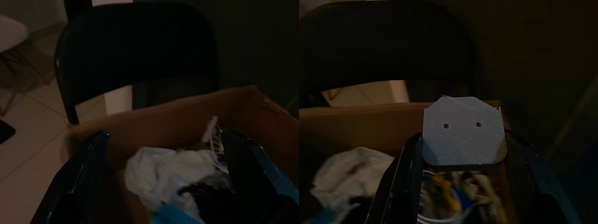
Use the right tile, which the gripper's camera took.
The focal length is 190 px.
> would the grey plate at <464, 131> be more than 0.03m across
yes
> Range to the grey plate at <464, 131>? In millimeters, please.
The grey plate at <464, 131> sits about 107mm away.
